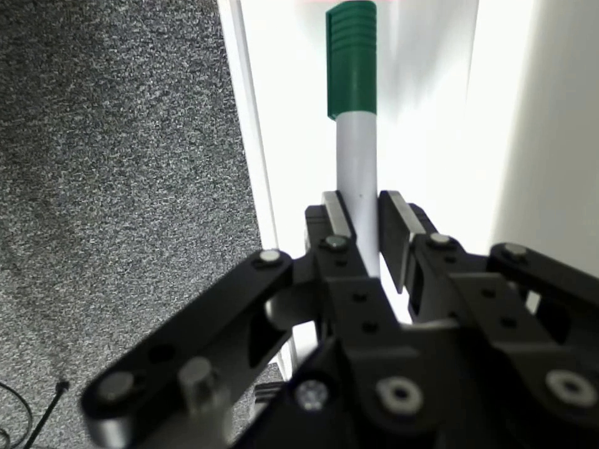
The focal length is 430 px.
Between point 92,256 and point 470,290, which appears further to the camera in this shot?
point 92,256

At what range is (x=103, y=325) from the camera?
1026 mm

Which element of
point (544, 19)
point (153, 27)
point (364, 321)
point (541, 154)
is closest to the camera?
point (364, 321)

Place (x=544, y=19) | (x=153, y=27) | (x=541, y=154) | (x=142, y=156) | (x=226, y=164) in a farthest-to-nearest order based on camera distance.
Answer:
(x=226, y=164) > (x=142, y=156) > (x=153, y=27) > (x=541, y=154) > (x=544, y=19)

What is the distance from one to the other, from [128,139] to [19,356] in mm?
592

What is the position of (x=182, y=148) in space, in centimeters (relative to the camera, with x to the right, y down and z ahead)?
(-23.8, -15.6, 86.9)

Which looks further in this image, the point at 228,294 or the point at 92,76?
the point at 92,76

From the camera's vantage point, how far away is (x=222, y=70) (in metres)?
0.818

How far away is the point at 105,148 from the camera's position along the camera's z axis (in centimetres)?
81.9

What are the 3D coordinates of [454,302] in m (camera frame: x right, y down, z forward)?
(0.039, 0.019, 0.107)

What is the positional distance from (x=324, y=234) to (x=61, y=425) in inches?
51.51

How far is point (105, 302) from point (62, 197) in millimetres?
281

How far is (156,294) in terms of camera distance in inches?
40.56

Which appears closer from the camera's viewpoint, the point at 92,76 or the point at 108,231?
the point at 92,76

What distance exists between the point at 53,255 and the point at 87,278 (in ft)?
0.290

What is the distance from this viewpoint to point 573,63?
16.93 inches

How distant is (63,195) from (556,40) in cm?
84.0

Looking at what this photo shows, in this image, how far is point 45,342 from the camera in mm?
995

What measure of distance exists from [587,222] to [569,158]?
0.072 m

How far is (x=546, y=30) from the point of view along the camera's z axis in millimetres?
438

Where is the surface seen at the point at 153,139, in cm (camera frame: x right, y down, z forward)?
(-28.7, -16.8, 84.1)

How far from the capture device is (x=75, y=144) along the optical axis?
0.798 m

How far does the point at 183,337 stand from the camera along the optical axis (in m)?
0.096
